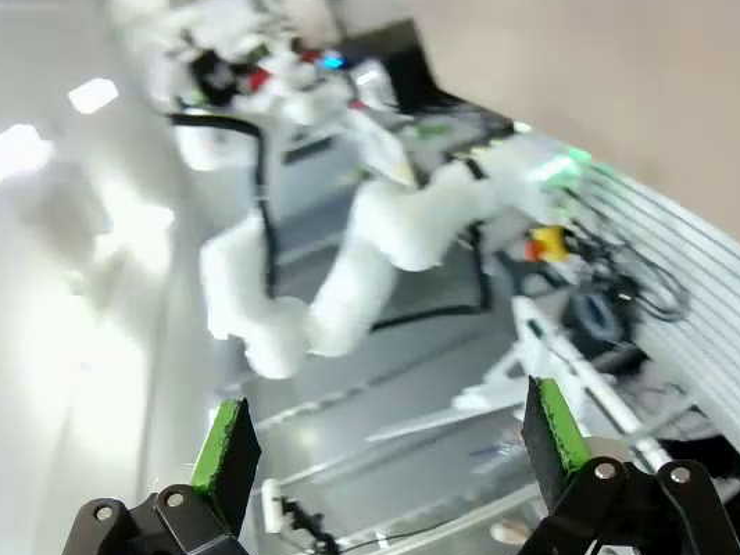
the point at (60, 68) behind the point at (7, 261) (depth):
1.0 m
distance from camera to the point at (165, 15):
4.1 m
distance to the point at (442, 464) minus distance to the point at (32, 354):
1.4 m
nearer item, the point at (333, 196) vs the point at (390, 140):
the point at (390, 140)
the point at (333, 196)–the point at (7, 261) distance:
3.0 m
